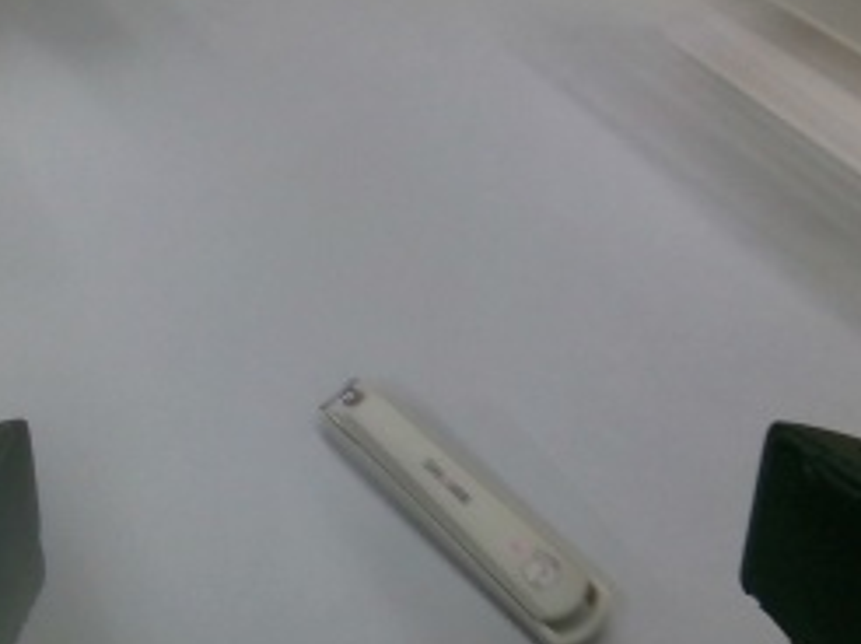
Q1. Actual length of the nail clipper, please. (Unit: cm) Round it.
A1. About 7 cm.

Q2. For the nail clipper, is its width over 4 cm?
A2. Nope.

